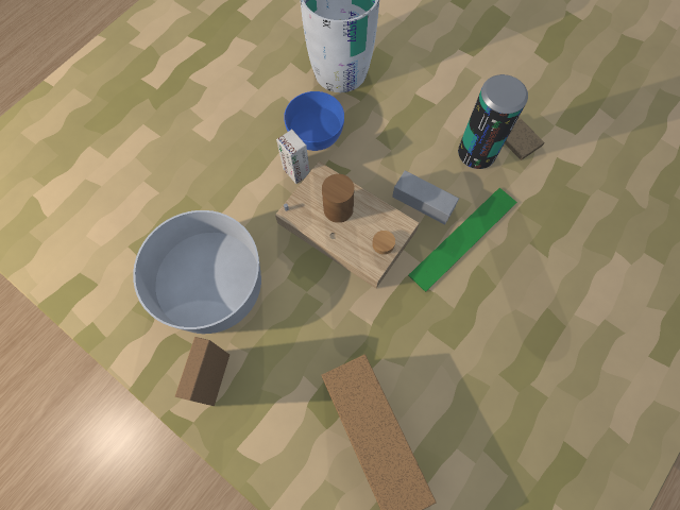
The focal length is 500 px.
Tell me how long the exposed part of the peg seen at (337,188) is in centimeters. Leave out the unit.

5.7

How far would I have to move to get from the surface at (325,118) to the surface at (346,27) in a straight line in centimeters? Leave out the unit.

14.0

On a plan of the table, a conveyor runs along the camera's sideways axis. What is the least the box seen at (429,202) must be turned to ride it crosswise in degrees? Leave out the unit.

58

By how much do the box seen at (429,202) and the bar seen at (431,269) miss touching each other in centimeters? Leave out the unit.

1.4

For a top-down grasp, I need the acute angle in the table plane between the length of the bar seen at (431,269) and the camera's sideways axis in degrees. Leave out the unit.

44

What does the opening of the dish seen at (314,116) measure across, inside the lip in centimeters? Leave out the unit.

8.0

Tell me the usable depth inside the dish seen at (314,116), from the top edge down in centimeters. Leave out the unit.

2.7

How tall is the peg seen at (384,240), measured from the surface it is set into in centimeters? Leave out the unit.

1.1

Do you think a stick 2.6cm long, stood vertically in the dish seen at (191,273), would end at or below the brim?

Yes

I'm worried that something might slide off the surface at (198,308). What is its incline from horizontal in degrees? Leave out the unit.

0

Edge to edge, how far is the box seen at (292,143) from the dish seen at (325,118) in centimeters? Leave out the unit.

1.4

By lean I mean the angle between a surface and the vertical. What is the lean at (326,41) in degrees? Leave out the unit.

1

